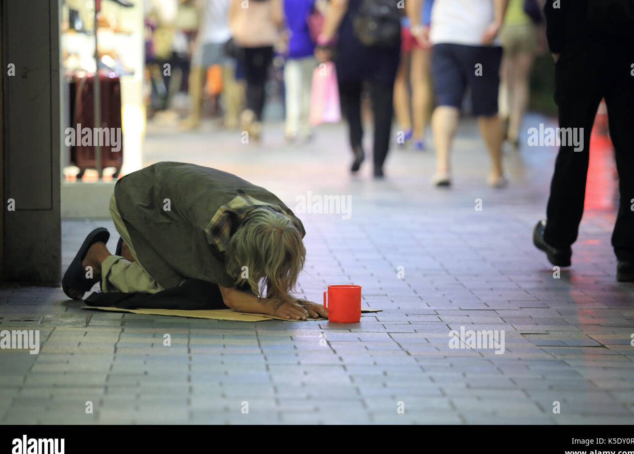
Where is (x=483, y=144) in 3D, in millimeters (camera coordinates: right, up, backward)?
(2159, 1073, -27714)

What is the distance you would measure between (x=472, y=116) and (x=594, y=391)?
28.3 m

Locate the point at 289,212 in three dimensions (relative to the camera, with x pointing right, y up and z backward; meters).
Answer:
(-0.12, 0.06, -9.35)

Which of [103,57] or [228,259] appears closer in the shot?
[228,259]

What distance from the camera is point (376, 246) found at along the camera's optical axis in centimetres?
1366

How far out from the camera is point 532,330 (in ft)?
31.0

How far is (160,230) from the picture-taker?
974 centimetres

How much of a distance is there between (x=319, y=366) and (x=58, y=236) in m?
3.39

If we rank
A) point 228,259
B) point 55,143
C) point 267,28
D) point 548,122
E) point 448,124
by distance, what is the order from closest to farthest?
point 228,259 → point 55,143 → point 448,124 → point 267,28 → point 548,122

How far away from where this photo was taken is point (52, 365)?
7956 mm

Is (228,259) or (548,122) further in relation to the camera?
(548,122)

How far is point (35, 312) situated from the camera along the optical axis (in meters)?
9.75

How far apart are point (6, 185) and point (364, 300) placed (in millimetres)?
1989

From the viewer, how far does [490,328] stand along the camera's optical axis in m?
9.47

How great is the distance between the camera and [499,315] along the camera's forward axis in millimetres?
10028

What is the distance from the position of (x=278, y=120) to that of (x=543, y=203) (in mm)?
18464

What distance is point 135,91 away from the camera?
18475 mm

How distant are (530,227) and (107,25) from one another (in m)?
4.16

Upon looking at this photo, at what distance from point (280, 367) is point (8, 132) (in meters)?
3.50

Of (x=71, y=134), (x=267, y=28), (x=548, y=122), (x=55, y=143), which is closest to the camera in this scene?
(x=55, y=143)

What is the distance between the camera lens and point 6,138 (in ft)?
36.2

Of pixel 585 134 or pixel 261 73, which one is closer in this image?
pixel 585 134
